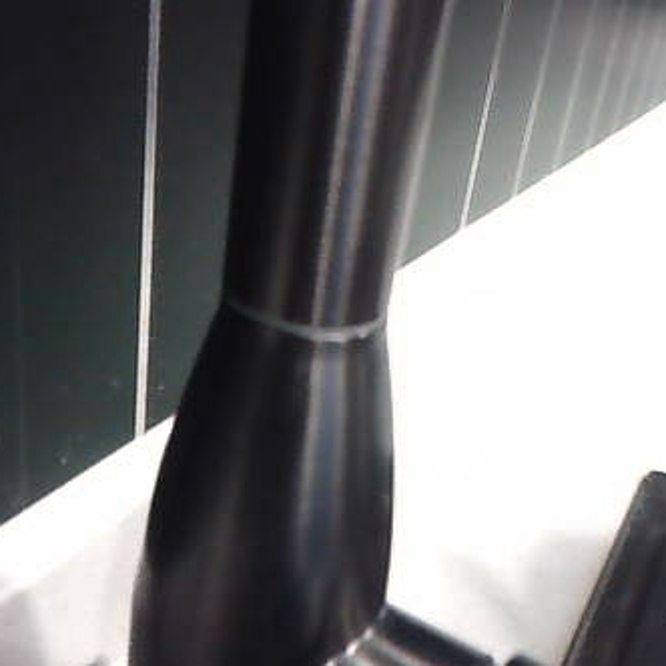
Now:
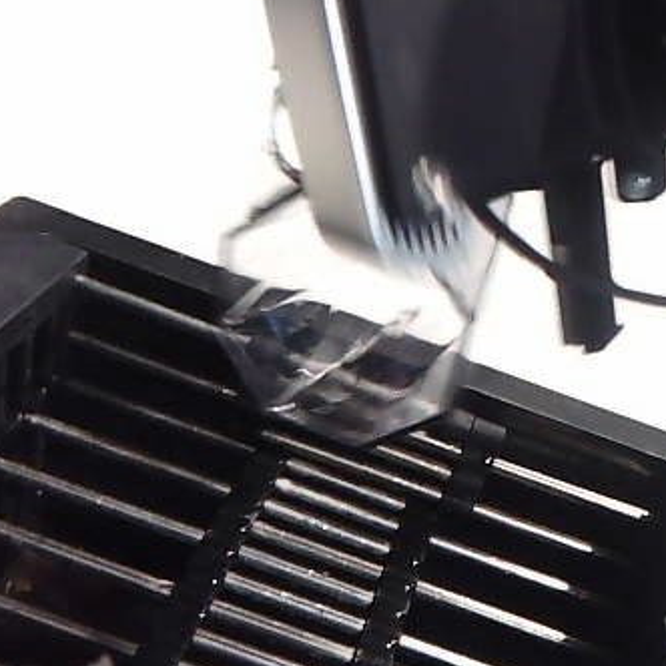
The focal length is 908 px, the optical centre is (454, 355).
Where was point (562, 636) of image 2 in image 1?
out of view
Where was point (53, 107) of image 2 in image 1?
[614, 352]
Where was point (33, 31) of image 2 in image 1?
[551, 270]
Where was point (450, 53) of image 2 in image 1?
out of view
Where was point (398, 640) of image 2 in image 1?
out of view
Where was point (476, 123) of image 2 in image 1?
out of view
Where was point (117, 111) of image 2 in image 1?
out of view
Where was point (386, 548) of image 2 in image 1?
out of view
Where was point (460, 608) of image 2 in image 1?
out of view
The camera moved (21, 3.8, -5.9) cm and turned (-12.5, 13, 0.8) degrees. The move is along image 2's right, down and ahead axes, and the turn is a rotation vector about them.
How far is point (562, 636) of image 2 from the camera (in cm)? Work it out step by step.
In image 1: out of view, so can't triangulate
Estimated depth ~ 41.9 cm
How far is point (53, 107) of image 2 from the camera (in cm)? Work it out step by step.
In image 1: (614, 352)
Lens distortion: small
Without the rotation = (614, 352) rotated by (12.5, -13, -0.8) degrees = (405, 150)
Parallax in x = 405 - 53 = 352 px
Pixels from centre = 405 - 454 = -49 px
Depth = (focal length * move right - pixels from centre * move ahead) / parallax = (908 * 21 - (-49) * (-5.9)) / 352 = (19068 - 289.1) / 352 = 18778.9 / 352 = 53.3 cm
